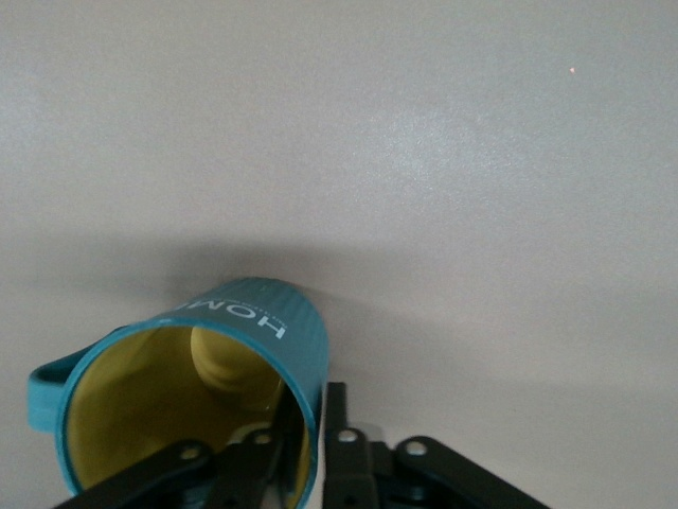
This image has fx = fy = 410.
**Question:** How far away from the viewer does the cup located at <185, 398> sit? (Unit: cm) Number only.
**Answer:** 20.1

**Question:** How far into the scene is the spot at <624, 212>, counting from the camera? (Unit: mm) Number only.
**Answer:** 205

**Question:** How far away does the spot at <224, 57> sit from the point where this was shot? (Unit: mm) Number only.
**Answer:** 201

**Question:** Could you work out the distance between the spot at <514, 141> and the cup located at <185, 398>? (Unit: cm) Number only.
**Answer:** 20.6

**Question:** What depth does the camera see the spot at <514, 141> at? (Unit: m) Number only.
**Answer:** 0.202

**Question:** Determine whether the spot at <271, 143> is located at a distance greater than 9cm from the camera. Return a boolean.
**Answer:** true

